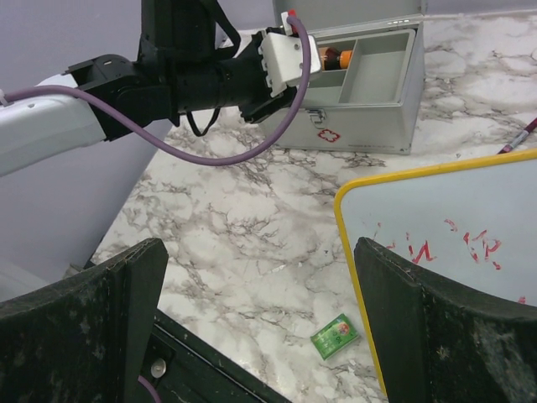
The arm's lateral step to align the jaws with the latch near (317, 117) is eight centimetres to the right.
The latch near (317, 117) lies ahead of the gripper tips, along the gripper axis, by thirty-four centimetres.
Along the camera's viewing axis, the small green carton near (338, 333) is forty-three centimetres out.
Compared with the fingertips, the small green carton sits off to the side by ten centimetres to the right.
